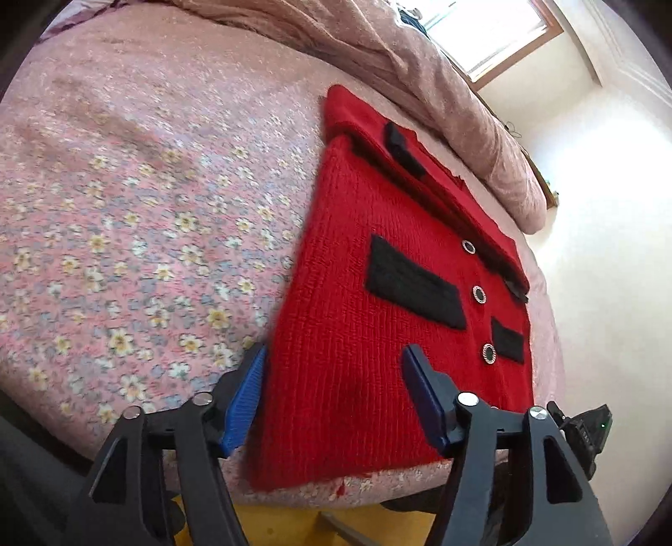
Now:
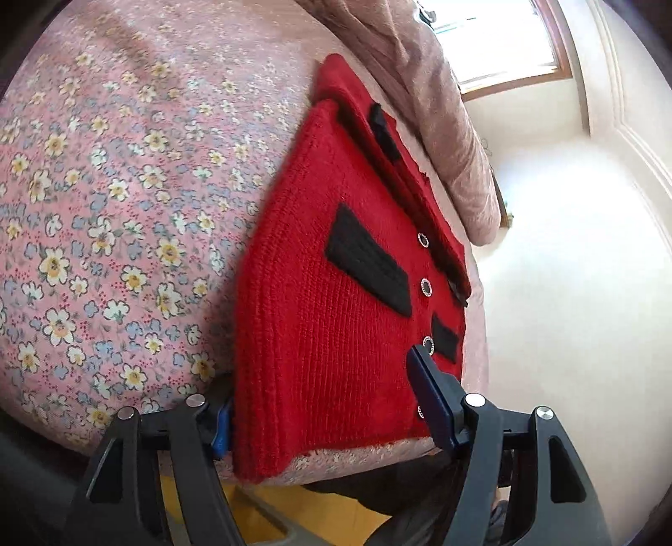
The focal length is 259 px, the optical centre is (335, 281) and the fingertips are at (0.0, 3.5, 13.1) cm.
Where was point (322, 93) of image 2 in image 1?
[332, 131]
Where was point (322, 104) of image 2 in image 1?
[334, 142]
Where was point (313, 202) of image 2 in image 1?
[344, 241]
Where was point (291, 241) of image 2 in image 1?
[327, 284]
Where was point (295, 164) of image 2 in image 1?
[319, 210]
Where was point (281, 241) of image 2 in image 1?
[315, 289]
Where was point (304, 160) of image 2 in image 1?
[327, 204]
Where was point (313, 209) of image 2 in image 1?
[345, 248]
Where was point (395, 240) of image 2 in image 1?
[438, 254]
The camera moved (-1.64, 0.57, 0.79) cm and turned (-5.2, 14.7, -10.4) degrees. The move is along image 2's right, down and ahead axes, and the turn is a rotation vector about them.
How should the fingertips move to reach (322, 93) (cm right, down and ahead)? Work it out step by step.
In image 1: (332, 131)
Lens distortion: too large to triangulate
Estimated depth ≈ 18.2 cm
Right of the camera ≈ -1.1 cm
Down from the camera ≈ -16.4 cm
From the fingertips = (right, down, depth) − fingertips = (-1.1, -16.4, 18.2) − (0.0, 3.5, 13.1) = (-1.1, -19.9, 5.1) cm
Between the fingers? no
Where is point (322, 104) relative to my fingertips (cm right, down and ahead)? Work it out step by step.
In image 1: (334, 142)
Lens distortion: too large to triangulate
Estimated depth ≈ 17.4 cm
Right of the camera ≈ -1.1 cm
Down from the camera ≈ -14.4 cm
From the fingertips = (right, down, depth) − fingertips = (-1.1, -14.4, 17.4) − (0.0, 3.5, 13.1) = (-1.1, -17.9, 4.3) cm
Between the fingers? no
